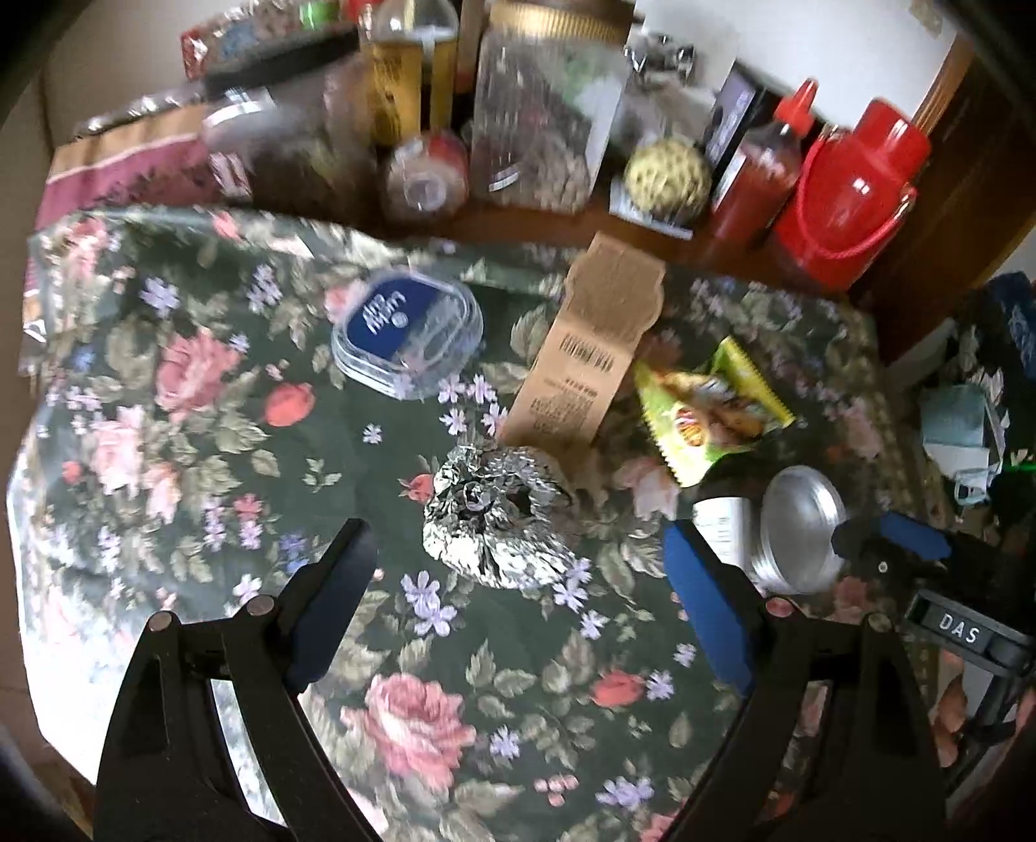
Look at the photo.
**Question:** Tell me: the green-yellow snack wrapper or the sauce bottle, which is nearer the camera?
**Answer:** It looks like the green-yellow snack wrapper is nearer.

**Question:** Tell me which of the crumpled foil ball and the blue label sits nearer to the lens.
**Answer:** The nearer one is the crumpled foil ball.

**Question:** 0.03 metres of clearance, enough for the crumpled foil ball? Return a boolean.
**Answer:** False

**Question:** If I'm looking through this camera, how far away is the floral tablecloth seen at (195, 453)? Report lengths in metres.
**Answer:** Its depth is about 0.158 metres.

